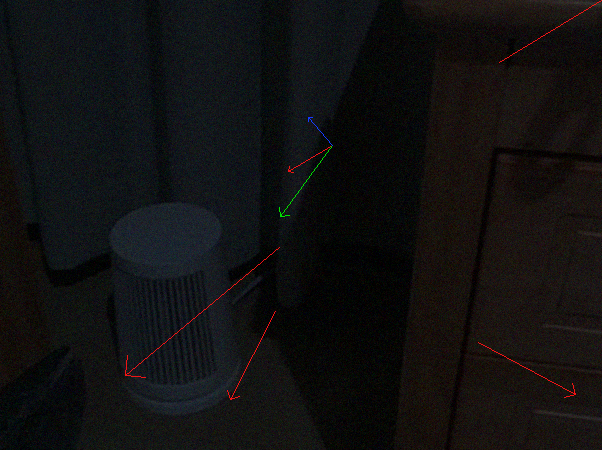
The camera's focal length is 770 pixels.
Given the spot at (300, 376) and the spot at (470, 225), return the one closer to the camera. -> the spot at (470, 225)
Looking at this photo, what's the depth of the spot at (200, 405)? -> 82.4 centimetres
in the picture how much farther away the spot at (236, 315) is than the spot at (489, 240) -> 50.2 centimetres
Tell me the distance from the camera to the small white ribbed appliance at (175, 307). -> 76.8 centimetres
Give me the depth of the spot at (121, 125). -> 88.1 centimetres
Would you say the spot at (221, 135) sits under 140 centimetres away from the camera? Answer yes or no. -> yes
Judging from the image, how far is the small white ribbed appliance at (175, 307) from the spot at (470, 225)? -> 40.8 centimetres
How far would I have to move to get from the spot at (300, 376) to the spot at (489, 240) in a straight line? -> 44.9 centimetres
